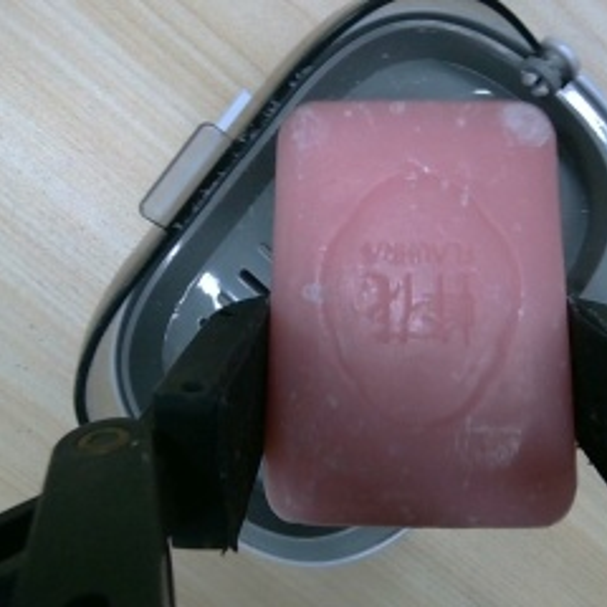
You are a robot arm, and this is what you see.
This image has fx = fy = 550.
Q1. Longest visible extent of the pink soap bar?
A1. 6.8 cm

Q2. Am I right that the pink soap bar is wider than 10 cm?
A2. nope

Q3. Camera-to-pink soap bar range?
A3. 8.6 cm

